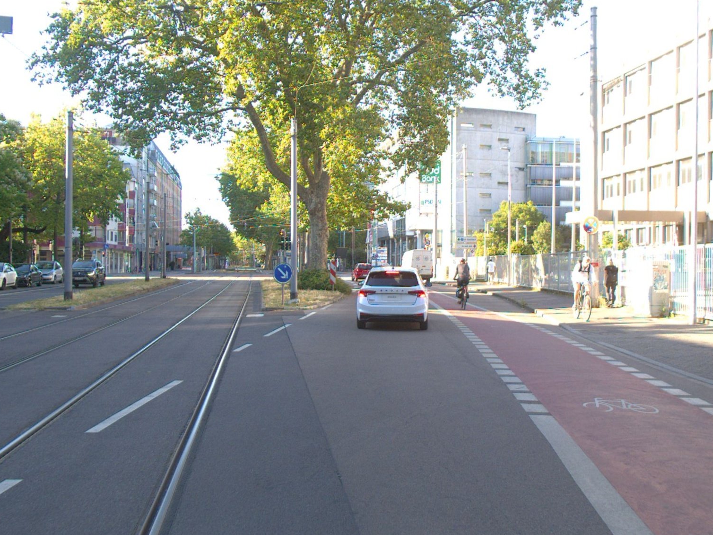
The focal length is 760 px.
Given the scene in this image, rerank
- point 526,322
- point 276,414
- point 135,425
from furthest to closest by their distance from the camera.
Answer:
point 526,322
point 276,414
point 135,425

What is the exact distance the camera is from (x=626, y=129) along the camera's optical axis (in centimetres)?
7438

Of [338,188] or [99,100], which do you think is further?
[338,188]

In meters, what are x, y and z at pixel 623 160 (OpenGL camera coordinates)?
(26.31, 10.01, -74.80)

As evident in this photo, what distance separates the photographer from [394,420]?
7.61 m

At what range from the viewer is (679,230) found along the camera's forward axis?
212ft

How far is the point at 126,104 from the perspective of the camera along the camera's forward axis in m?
35.6

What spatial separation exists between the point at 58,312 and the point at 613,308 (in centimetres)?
1772

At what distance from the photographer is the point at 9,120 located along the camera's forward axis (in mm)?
57460

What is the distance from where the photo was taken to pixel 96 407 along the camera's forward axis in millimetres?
8185

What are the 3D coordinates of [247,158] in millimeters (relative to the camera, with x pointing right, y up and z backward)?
(-7999, 7668, -56262)

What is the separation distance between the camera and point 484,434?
23.2 feet

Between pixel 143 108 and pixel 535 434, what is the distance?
102 feet

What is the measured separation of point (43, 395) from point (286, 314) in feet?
45.5

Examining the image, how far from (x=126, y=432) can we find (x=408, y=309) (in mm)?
10864

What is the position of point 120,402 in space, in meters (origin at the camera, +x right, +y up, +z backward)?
(-2.62, -1.43, -8.52)

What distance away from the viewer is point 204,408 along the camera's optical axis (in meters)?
8.42

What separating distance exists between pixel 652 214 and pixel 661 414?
5623 cm

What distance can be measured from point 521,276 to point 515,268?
2278mm

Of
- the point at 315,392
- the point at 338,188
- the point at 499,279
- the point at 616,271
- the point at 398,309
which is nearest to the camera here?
the point at 315,392

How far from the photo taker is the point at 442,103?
3516 centimetres

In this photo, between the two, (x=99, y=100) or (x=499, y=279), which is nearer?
(x=99, y=100)

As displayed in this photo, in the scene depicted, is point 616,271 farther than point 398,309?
Yes
